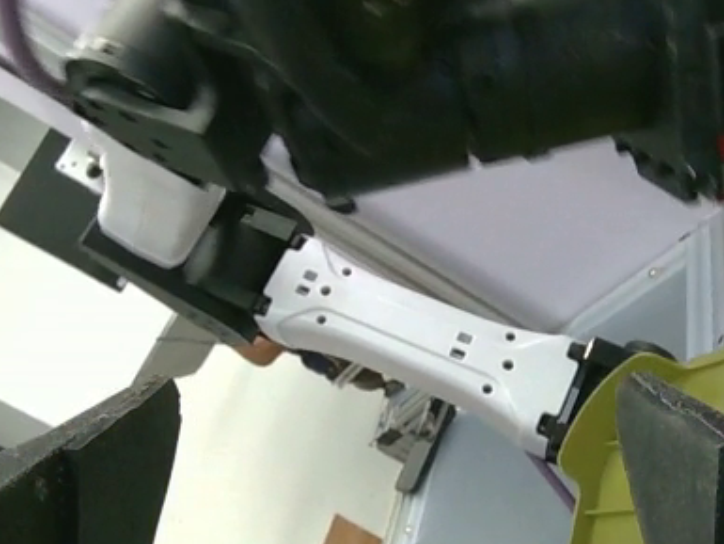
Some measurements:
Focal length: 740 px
- distance camera to the spot at (664, 469): 11.8 centimeters.
- the spot at (298, 21) range from camera: 17.5 centimeters.
- the spot at (672, 486)–the spot at (196, 288) distance: 38.4 centimeters.
- the spot at (110, 379) compared to the spot at (196, 288), nearer: The spot at (196, 288).
- the spot at (205, 447) depth estimate: 273.2 centimeters.
